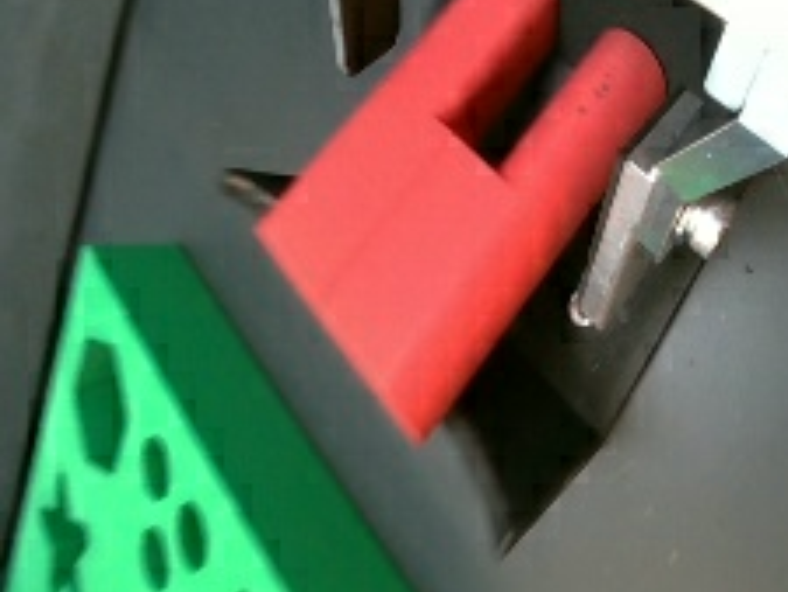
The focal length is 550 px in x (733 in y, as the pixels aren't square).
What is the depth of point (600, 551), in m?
0.18
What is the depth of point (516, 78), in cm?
16.8
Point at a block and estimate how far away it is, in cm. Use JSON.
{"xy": [415, 253], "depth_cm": 13.8}
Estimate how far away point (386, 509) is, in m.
0.23
